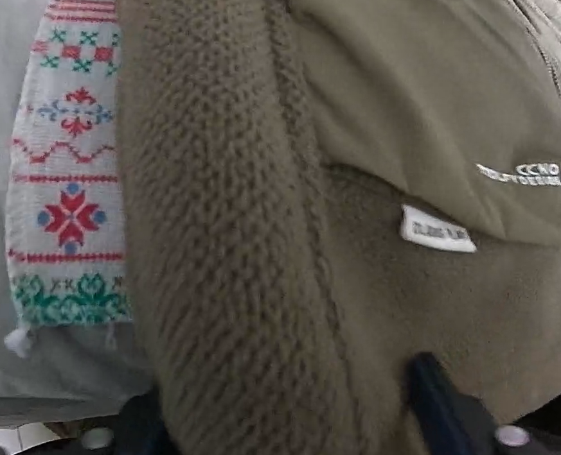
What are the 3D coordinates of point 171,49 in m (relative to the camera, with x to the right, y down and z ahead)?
(-0.025, -0.042, 0.083)

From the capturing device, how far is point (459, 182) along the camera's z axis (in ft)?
0.41

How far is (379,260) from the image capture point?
11.3cm

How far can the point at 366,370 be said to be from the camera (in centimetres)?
8.5

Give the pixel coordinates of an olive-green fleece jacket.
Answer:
(317, 145)

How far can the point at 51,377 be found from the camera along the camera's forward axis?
0.09 meters

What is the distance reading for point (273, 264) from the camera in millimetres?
74

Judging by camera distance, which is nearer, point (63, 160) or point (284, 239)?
point (284, 239)

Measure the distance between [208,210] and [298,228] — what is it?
0.059 feet

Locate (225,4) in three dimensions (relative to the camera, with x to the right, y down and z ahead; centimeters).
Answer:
(-1.4, -5.7, 8.8)

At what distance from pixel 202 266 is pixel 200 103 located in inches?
1.34

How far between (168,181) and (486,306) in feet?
0.38

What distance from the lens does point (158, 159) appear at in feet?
0.26

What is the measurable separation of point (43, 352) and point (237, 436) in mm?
63

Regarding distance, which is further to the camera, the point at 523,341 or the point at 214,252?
the point at 523,341

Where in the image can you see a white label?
[437,232]

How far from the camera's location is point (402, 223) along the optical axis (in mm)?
117

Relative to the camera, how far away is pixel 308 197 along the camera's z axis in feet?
0.28

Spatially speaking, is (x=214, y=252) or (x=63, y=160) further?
(x=63, y=160)
